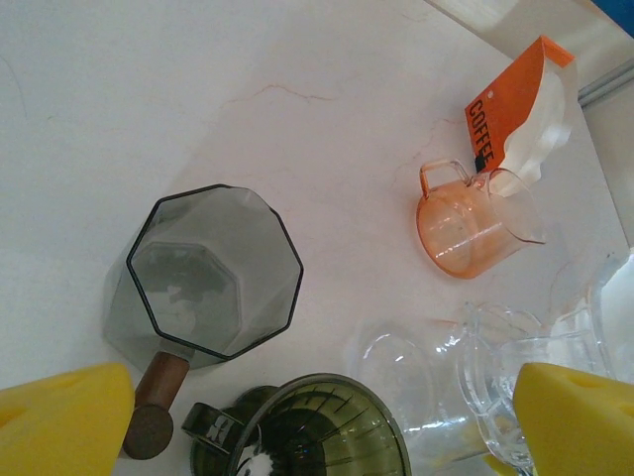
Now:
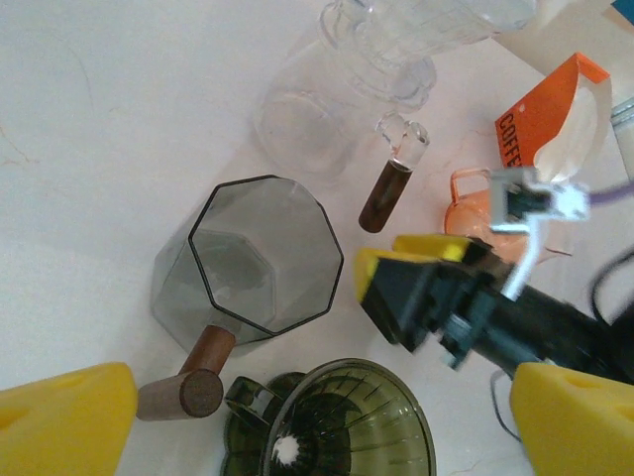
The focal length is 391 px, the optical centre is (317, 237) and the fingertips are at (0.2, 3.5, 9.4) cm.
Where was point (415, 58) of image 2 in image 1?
[379, 45]
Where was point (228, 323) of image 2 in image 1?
[179, 349]
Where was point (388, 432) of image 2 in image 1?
[362, 445]
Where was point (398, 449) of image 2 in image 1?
[372, 462]
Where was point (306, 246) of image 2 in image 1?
[265, 255]
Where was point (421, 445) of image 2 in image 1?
[395, 457]
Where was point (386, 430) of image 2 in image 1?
[360, 443]
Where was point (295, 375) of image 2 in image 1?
[264, 390]
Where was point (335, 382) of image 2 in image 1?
[302, 398]
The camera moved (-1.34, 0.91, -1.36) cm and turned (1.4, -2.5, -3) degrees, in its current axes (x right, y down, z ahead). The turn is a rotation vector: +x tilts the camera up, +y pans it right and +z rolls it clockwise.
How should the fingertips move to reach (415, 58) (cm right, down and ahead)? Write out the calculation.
Match in image 1: (379, 45)
Lens distortion: small
Corrected for the turn = (379, 45) rotated by (-1.4, 2.5, 3) degrees = (406, 59)
Disparity in x = 406 − 415 = -9 px, too small to triangulate
Depth ≈ 25.1 cm
Right of the camera ≈ 6.4 cm
Down from the camera ≈ -11.6 cm
Offset = (right, down, depth) − fingertips = (6.4, -11.6, 25.1) − (0.2, 3.5, 9.4) = (6.2, -15.1, 15.7) cm
Between the fingers? no
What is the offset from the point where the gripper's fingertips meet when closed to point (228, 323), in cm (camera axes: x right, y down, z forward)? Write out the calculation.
Match in image 1: (179, 349)
Lens distortion: small
Corrected for the turn = (179, 349) rotated by (-1.4, 2.5, 3) degrees = (191, 351)
Disparity in x = 191 − 228 = -37 px
Pixels from centre = 191 − 317 = -126 px
Depth = (focal length × move right − pixels from centre × move ahead) / disparity = (391 × (-1.34) − (-126) × (-1.36)) / (-37) = (-523.94 − 171.36) / (-37) = -695.3 / (-37) = 18.8 cm
Right of the camera = (x − centre x) × depth / focal length = (228 − 317) × 18.8 / 391 = -4.3 cm
Down from the camera = (y − centre y) × depth / focal length = (323 − 237) × 18.8 / 391 = 4.1 cm
Offset = (right, down, depth) − fingertips = (-4.3, 4.1, 18.8) − (0.2, 3.5, 9.4) = (-4.5, 0.6, 9.4) cm
Between the fingers? no
